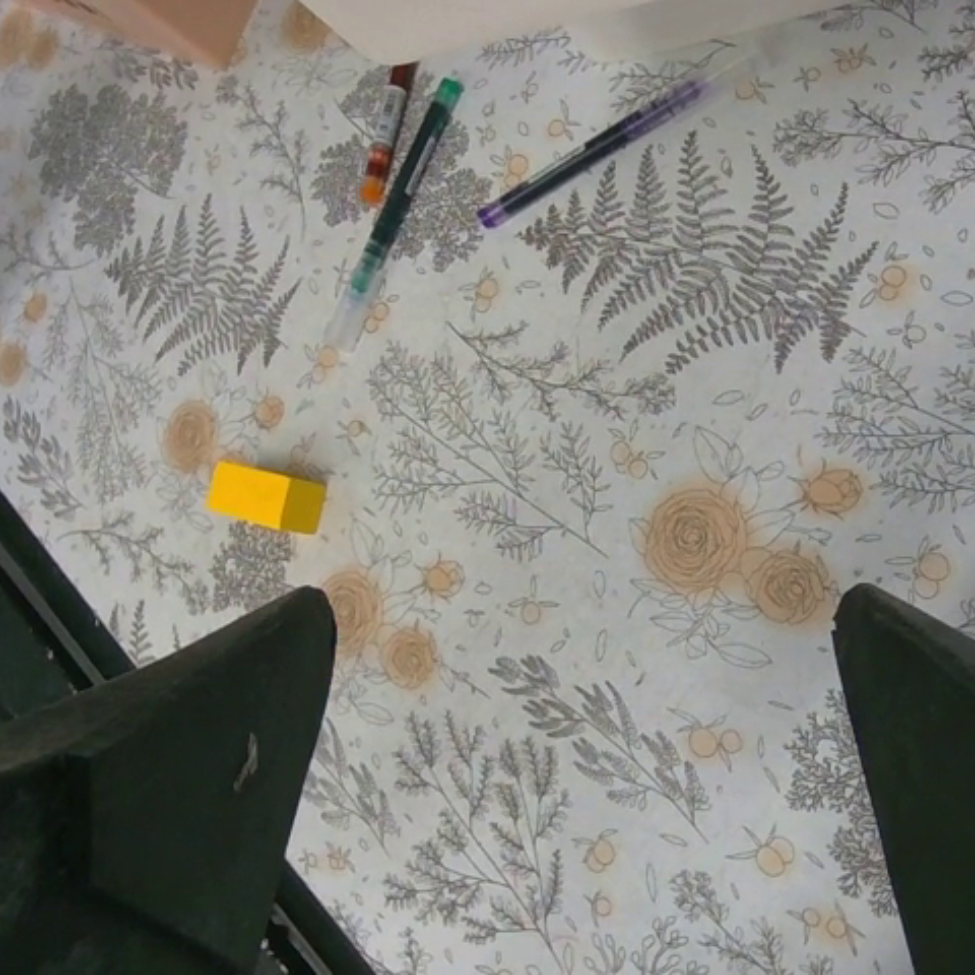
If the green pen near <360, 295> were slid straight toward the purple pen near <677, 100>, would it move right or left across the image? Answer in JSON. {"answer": "right"}
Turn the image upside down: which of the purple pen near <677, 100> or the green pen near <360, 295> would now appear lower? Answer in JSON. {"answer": "the purple pen"}
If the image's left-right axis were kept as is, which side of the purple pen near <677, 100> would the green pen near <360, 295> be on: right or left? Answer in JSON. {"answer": "left"}
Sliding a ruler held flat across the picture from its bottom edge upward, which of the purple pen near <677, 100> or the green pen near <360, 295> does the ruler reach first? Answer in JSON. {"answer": "the green pen"}
